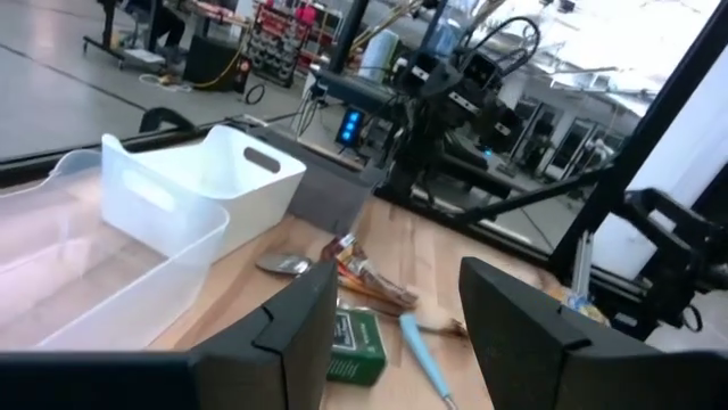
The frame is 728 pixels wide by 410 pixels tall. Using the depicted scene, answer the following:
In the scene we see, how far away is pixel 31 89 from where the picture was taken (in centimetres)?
272.0

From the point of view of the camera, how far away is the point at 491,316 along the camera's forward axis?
8.5 cm

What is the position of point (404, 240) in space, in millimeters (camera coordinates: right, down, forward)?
(61, 53, 604)

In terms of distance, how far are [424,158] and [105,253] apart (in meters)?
0.538

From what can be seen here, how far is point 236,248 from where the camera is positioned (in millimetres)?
398

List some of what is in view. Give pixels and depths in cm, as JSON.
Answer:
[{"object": "green packet", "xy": [355, 344], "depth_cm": 29.7}]

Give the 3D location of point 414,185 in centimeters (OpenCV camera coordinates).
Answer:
(9.7, -4.8, 75.3)

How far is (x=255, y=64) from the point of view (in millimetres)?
5189

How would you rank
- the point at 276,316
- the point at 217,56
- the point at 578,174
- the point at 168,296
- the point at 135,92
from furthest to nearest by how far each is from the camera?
the point at 217,56, the point at 135,92, the point at 578,174, the point at 168,296, the point at 276,316

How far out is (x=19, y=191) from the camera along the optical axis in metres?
0.343

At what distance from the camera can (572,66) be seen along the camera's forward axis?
2803 mm

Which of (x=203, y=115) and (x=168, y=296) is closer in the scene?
(x=168, y=296)

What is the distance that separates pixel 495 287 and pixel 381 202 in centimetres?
64.5

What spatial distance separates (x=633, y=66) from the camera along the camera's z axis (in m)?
2.677

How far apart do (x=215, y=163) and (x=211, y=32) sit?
5.353 m

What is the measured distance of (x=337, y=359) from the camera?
28.3 cm

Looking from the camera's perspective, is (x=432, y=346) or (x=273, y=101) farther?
(x=273, y=101)

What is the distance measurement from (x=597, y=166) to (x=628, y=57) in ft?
8.774
